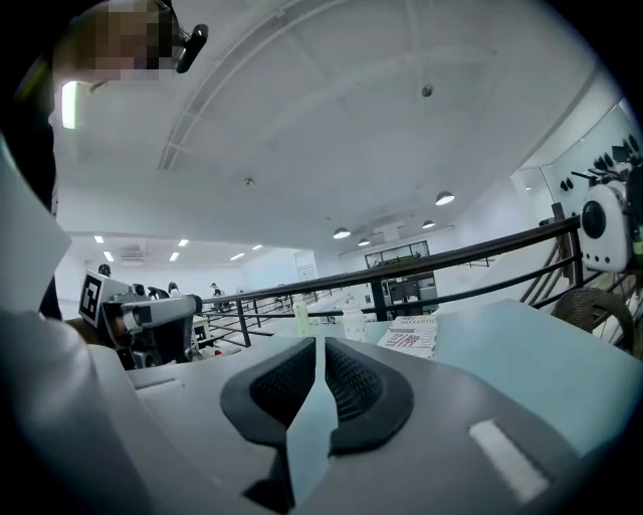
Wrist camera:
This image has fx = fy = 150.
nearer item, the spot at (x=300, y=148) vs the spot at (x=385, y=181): The spot at (x=300, y=148)
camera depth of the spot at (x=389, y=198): 5.08 m
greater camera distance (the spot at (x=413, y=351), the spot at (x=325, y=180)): The spot at (x=325, y=180)
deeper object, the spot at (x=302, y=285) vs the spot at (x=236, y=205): The spot at (x=236, y=205)
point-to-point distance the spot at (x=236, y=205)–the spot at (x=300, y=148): 1.94 m
